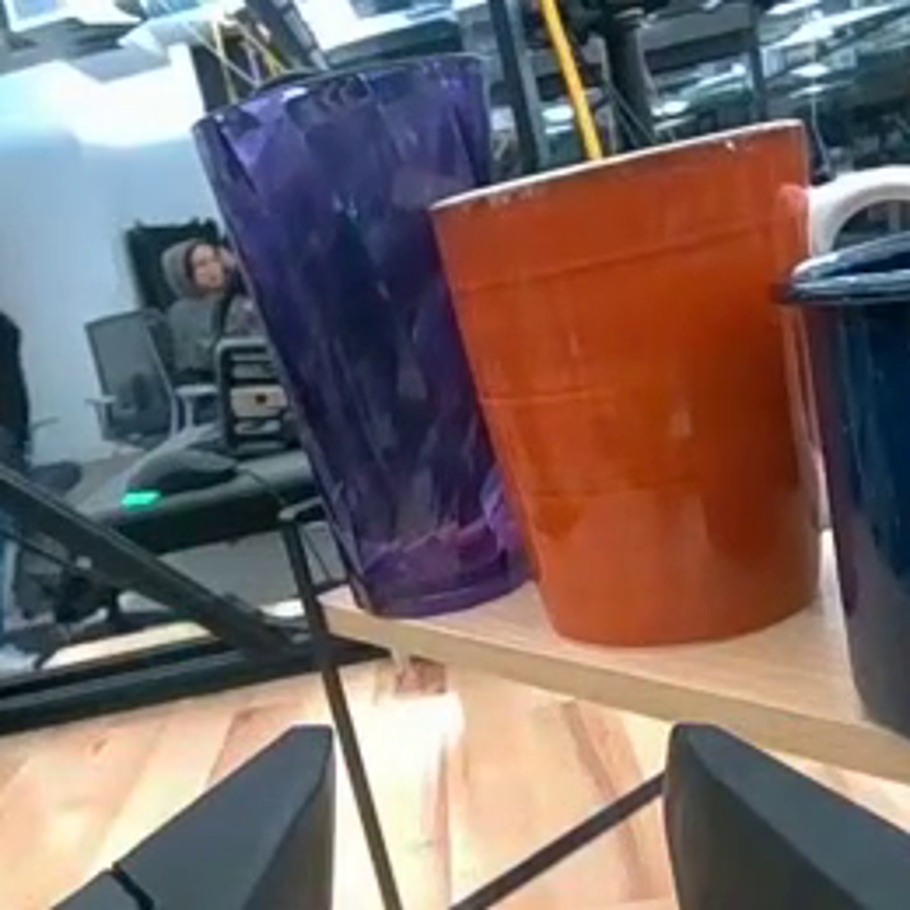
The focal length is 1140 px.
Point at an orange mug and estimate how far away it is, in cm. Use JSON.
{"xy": [617, 257], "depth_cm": 26.0}
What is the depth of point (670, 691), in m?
0.28
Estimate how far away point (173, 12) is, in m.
4.24
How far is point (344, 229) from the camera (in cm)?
31.8
